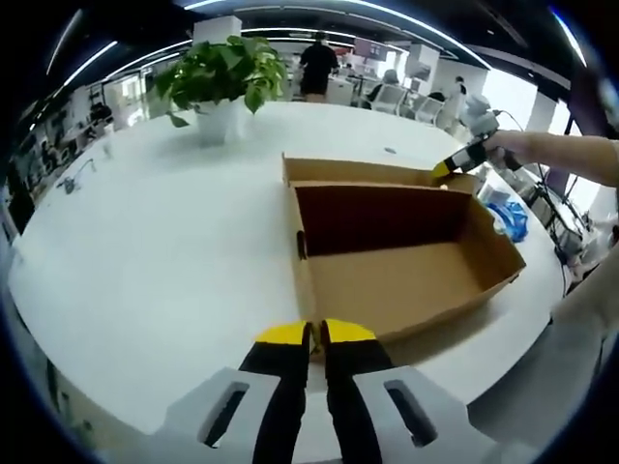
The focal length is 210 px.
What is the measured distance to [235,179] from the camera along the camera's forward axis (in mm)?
358

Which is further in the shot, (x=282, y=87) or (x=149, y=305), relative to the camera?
(x=282, y=87)

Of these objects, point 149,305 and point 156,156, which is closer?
point 149,305

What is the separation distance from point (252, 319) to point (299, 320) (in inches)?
1.90

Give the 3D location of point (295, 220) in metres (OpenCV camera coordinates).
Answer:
(-0.018, -0.008, 0.168)

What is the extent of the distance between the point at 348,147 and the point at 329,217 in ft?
1.15

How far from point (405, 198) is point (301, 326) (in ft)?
0.67

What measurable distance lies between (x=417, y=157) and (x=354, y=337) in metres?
0.61

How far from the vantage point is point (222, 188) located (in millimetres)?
333

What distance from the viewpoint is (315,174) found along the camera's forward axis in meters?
0.35

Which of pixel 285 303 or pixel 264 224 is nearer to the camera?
pixel 285 303

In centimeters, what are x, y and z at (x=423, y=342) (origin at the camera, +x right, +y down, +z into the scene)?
(12.0, 12.7, 18.3)

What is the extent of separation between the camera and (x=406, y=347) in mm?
179

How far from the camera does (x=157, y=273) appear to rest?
0.669ft

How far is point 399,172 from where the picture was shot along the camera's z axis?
1.250 feet

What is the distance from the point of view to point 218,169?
0.38m

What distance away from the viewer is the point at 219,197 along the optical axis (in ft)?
1.04

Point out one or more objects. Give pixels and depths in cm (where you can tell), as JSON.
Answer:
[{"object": "white table", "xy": [155, 251], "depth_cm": 22.4}, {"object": "brown cardboard shoe box", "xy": [406, 280], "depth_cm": 23.8}, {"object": "soft blue packet", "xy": [510, 217]}, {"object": "potted green plant", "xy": [221, 79], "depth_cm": 31.1}]
